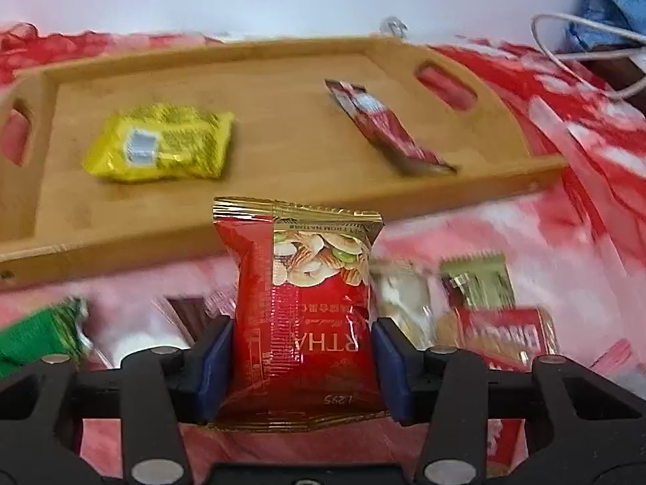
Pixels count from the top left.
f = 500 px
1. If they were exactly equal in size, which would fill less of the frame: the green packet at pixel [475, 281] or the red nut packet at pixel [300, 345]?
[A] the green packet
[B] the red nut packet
[A] the green packet
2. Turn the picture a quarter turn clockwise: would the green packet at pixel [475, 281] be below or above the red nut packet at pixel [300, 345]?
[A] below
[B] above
[A] below
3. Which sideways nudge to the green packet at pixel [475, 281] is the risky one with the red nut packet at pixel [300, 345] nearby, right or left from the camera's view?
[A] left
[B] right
[A] left
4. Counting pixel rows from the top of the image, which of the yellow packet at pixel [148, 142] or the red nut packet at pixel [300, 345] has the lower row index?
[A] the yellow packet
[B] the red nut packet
[A] the yellow packet
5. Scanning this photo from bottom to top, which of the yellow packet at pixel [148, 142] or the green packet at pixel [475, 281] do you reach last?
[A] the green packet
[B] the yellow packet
[B] the yellow packet
